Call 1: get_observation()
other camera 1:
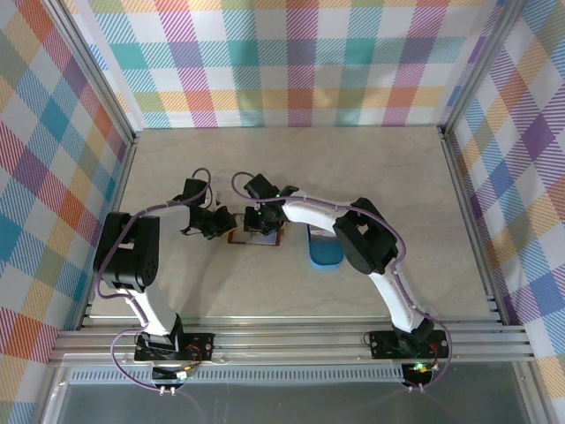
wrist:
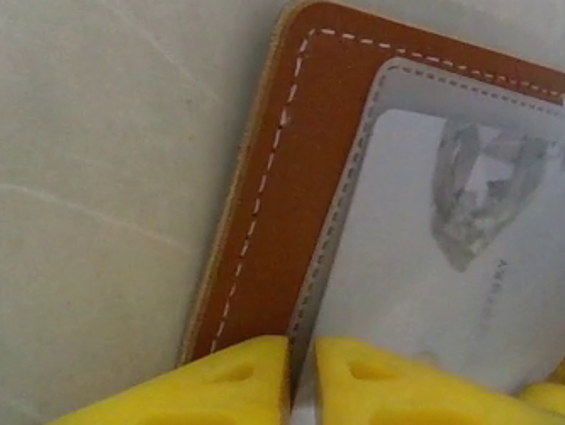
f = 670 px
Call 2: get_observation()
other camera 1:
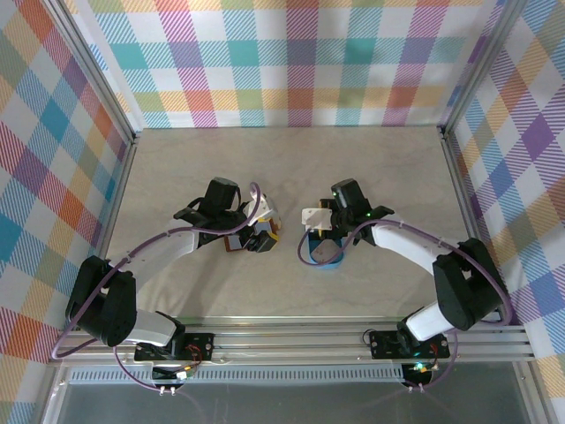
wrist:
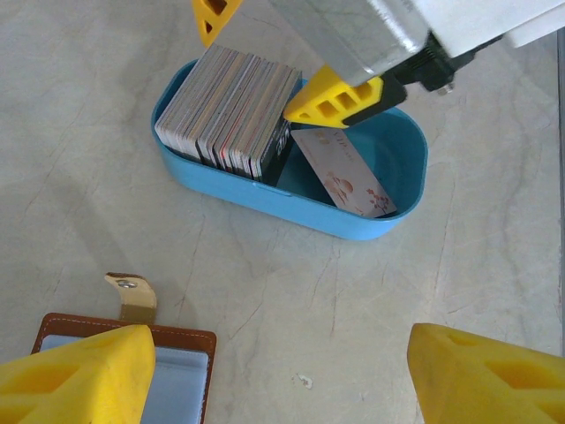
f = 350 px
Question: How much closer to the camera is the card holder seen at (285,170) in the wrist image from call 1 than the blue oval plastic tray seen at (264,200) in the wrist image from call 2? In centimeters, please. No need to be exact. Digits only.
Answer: 14

